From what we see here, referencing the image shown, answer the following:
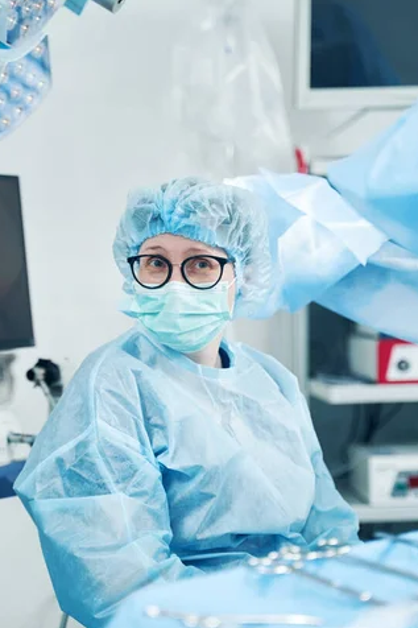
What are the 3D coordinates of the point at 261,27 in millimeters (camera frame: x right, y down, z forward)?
(150, -819, 2641)

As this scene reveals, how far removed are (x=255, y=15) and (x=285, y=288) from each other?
1.37m

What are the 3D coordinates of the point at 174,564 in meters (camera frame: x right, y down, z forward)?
(-0.05, 0.33, 1.19)

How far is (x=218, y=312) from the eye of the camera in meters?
1.51

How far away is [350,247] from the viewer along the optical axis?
1.31 m

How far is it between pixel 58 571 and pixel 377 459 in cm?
131

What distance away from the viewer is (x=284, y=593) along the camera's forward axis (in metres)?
0.66

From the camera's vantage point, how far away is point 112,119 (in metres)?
2.72

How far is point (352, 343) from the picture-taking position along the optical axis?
8.61ft

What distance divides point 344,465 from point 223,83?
1176mm

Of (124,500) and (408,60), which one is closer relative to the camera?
(124,500)

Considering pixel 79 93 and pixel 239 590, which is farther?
pixel 79 93

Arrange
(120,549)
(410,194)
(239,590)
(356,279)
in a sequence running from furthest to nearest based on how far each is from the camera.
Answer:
(356,279)
(120,549)
(410,194)
(239,590)

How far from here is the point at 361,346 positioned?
252 centimetres

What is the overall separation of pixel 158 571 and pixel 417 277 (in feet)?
1.81

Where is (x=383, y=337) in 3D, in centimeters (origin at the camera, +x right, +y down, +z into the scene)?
(45, 6, 238)

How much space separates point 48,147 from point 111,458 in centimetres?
164

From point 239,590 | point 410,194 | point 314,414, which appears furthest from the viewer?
point 314,414

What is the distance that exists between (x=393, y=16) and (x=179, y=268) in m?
1.37

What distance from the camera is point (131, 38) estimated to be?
107 inches

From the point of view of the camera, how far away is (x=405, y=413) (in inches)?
112

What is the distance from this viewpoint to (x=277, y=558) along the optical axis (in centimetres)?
76

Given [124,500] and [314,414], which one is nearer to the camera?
[124,500]
